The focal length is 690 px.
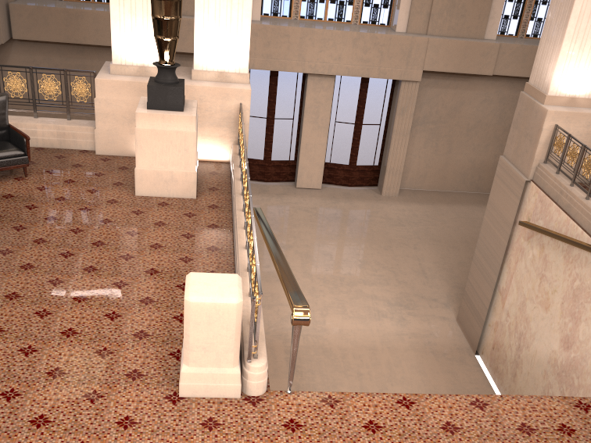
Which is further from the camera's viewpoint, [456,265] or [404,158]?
[404,158]

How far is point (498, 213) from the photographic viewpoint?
1070 centimetres

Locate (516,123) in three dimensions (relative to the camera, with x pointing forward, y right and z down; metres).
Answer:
(10.50, 3.23, -1.40)

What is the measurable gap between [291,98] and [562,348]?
9.70 metres

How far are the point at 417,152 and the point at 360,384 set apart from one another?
870 centimetres

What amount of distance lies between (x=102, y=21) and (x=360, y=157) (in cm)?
655

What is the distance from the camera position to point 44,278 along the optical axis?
6.14 meters

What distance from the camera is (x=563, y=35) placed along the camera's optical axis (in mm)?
9532

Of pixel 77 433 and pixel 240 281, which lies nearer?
pixel 77 433

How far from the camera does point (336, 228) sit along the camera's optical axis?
597 inches

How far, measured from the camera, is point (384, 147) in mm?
17277

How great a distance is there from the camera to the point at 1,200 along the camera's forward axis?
7.59 metres

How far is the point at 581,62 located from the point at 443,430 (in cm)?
663

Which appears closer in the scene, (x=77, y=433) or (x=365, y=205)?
(x=77, y=433)

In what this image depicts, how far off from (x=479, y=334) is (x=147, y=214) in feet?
19.6

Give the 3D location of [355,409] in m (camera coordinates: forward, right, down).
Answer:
(4.86, 0.44, 1.36)

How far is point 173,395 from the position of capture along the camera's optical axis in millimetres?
4801

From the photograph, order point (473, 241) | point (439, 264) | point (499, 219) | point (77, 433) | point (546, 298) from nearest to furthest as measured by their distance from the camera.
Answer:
point (77, 433) < point (546, 298) < point (499, 219) < point (439, 264) < point (473, 241)

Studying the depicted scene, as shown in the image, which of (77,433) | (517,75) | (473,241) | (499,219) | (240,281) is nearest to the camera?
(77,433)

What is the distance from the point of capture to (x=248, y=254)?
20.4 ft

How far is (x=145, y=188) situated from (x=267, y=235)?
5.82 feet

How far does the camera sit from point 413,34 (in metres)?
15.9

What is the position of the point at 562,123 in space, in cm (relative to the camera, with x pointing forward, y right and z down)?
(967, 359, -129)
